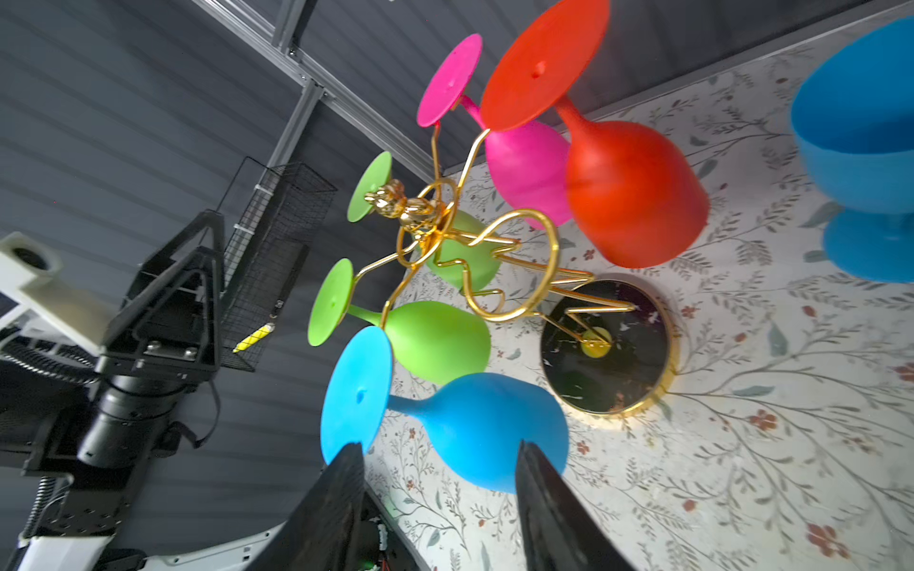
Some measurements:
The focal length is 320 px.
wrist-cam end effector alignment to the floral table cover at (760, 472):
26.4 cm right; 16.3 cm down
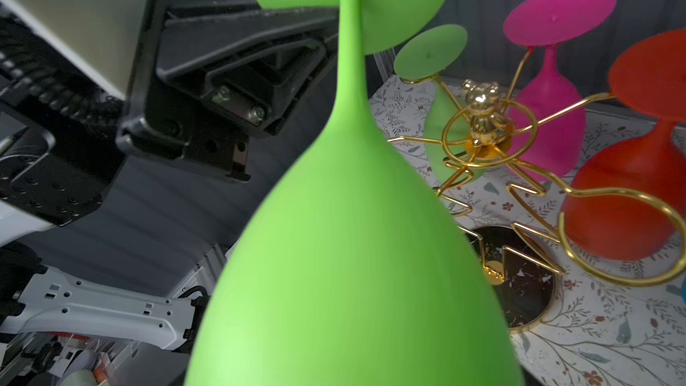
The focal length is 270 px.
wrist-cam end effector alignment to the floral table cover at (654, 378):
33.5 cm right; 21.3 cm down
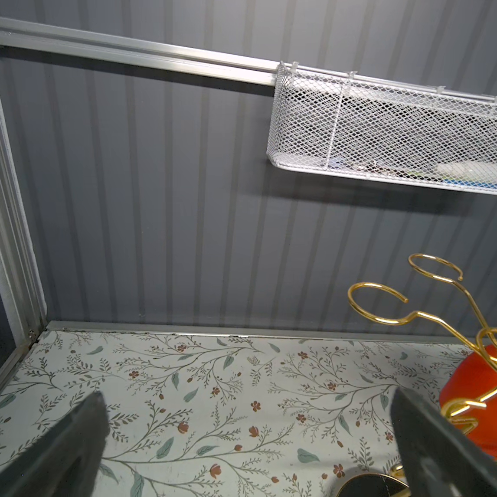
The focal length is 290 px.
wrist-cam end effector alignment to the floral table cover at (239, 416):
1.3 cm left; 34.9 cm down
